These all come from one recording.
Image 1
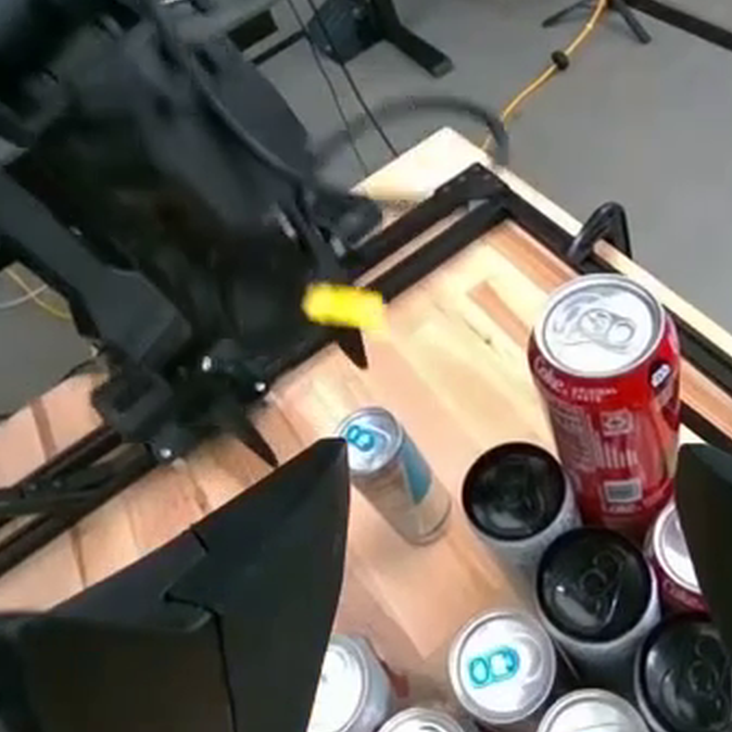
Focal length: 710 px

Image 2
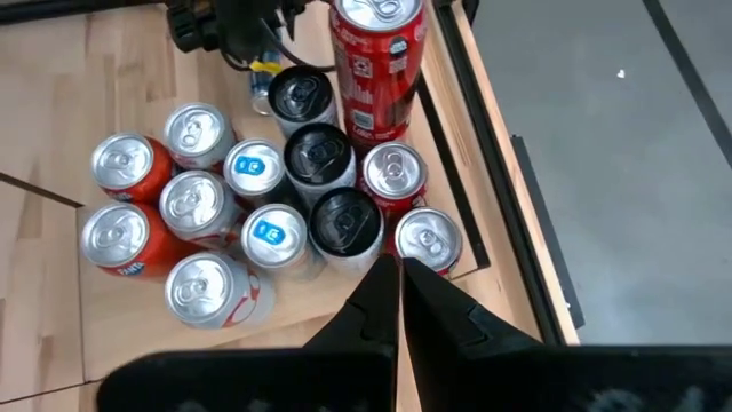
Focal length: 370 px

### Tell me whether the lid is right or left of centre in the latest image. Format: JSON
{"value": "left"}

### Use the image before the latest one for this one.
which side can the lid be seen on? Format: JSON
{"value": "right"}

